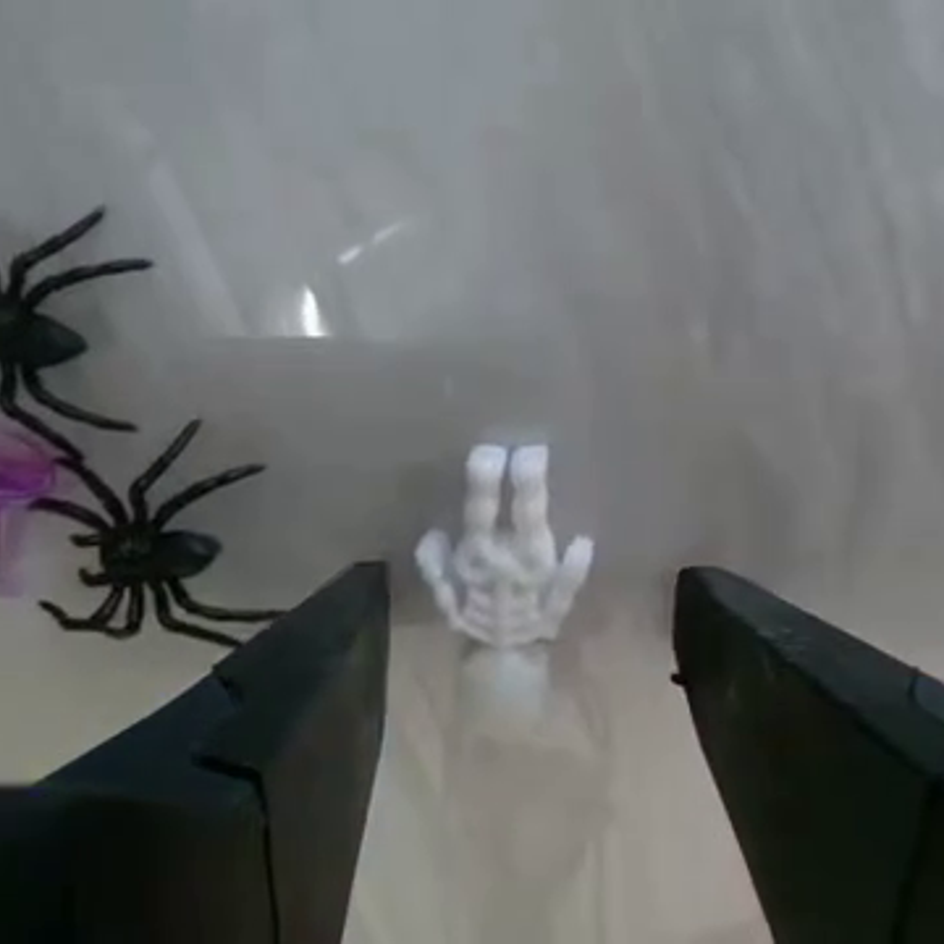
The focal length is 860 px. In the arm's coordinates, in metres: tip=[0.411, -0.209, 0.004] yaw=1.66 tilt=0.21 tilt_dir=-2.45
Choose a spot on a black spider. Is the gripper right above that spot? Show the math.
Black spider: at (3, 336)
Spot straight below the gripper: (558, 613)
Gap right in the picture ≈ -0.069 m
Gap up in the picture ≈ 0.035 m
Picture right, in the arm's axes = (cos(yaw), sin(yaw)) = (cos(1.66), sin(1.66)) = (-0.089, 0.996)
Picture up, in the arm's axes = (-sin(yaw), cos(yaw)) = (-0.996, -0.089)
Move = gap right * picture right + gap up * picture up = -0.069 * (-0.089, 0.996) + 0.035 * (-0.996, -0.089) = (-0.029, -0.072) m
New position = tip + move = (0.411, -0.209) + (-0.029, -0.072) = (0.382, -0.281) m
Distance to move = sqrt((-0.029)^2 + (-0.072)^2) = 0.078 m
Lined up (within 0.02 m)? 0.078 >= 0.02, so no
